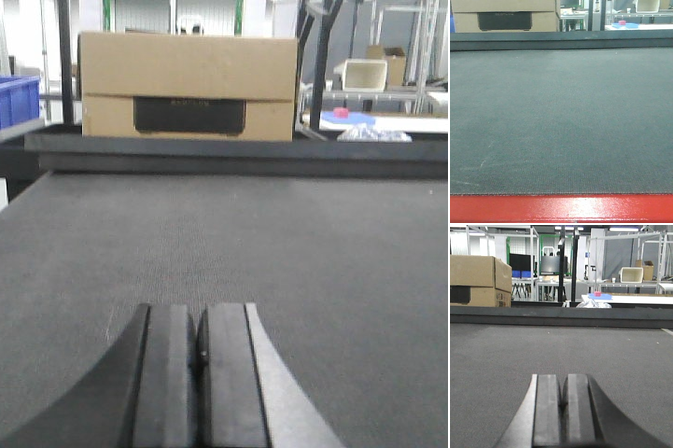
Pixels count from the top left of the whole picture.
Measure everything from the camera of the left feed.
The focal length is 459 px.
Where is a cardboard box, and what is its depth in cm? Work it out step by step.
Position in the image: (187, 87)
Opposite edges: (81, 83), (294, 89)
Size in pixels = √((294 − 81)² + (89 − 83)²) = 213 px
Physical size ≈ 45.2 cm
Distance = focal length × physical size ÷ size in pixels = 459 × 45.2 ÷ 213 = 97.4 cm
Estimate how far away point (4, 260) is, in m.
0.562
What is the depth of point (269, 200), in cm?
82.4
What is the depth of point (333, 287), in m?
0.515
